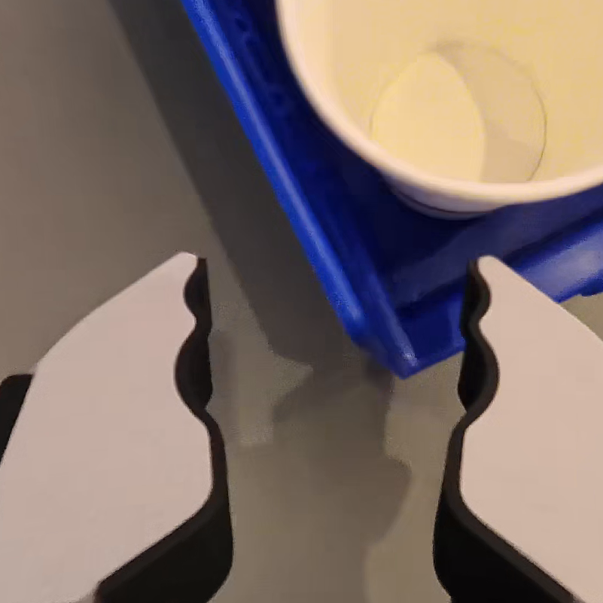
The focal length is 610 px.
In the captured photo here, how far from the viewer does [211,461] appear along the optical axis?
0.079m

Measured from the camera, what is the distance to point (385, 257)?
0.221m

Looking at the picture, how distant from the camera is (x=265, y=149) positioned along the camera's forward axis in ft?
0.435

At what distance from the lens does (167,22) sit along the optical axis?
0.813 feet

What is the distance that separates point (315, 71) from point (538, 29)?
8.6 cm

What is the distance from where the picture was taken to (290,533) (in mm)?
223

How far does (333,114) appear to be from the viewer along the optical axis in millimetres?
119

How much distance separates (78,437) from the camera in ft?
0.271

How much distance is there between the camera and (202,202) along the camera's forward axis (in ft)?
0.785

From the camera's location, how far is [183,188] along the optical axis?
24.1cm

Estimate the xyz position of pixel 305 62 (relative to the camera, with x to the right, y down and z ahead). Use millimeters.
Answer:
(1, -48, 122)

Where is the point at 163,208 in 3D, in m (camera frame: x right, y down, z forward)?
(-0.053, -0.037, 0.242)

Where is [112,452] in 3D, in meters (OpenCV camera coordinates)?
(-0.024, 0.019, 0.080)
